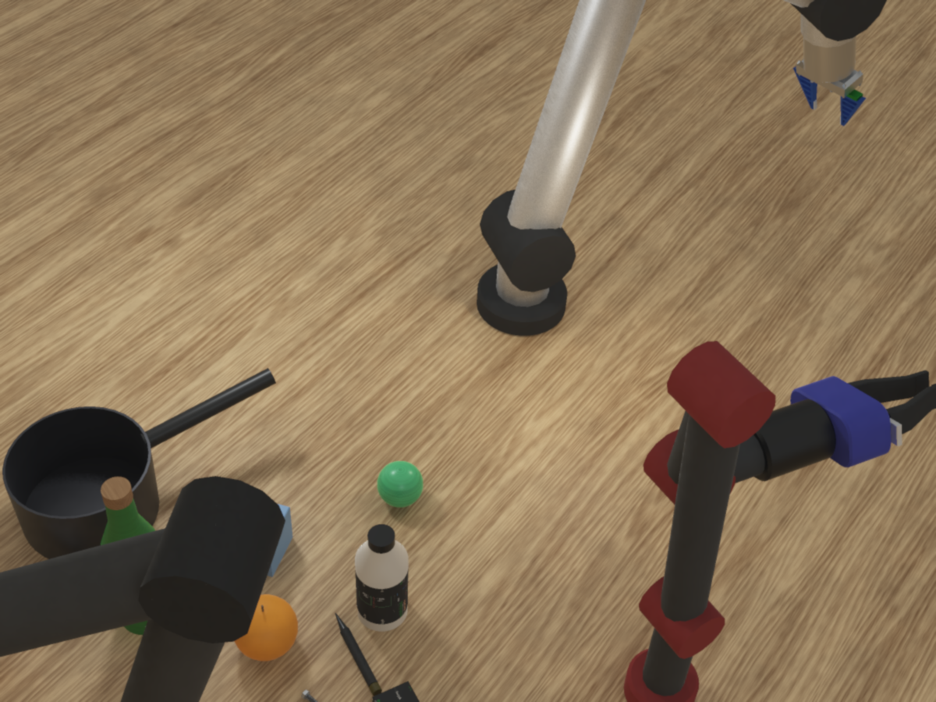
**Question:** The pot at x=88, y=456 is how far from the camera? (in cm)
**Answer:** About 164 cm.

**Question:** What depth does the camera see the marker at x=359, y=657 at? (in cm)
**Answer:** About 145 cm.

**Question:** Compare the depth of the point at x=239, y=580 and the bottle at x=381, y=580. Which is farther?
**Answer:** The bottle at x=381, y=580.

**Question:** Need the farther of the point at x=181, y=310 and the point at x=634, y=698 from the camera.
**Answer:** The point at x=181, y=310.

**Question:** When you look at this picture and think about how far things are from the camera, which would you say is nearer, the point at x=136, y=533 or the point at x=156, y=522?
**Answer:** The point at x=136, y=533.

